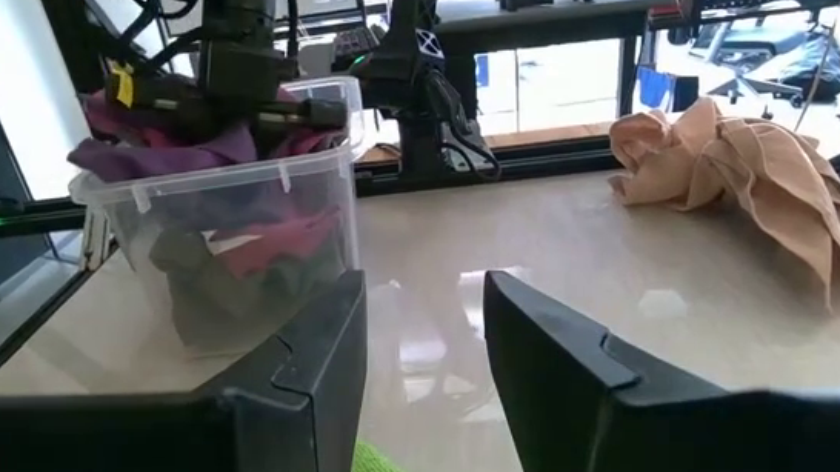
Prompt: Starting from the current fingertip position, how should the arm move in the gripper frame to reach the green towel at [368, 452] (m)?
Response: It needs 0.018 metres left, 0.165 metres down and 0.110 metres forward.

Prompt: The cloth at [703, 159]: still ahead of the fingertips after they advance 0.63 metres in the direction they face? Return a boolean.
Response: False

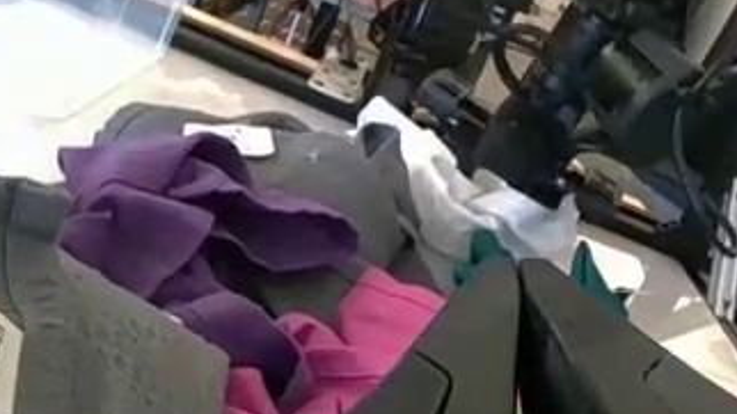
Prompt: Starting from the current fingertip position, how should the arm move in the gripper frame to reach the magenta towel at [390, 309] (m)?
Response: It needs 0.041 metres left, 0.130 metres down and 0.213 metres forward.

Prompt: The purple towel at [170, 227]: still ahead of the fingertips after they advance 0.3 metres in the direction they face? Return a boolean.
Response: False

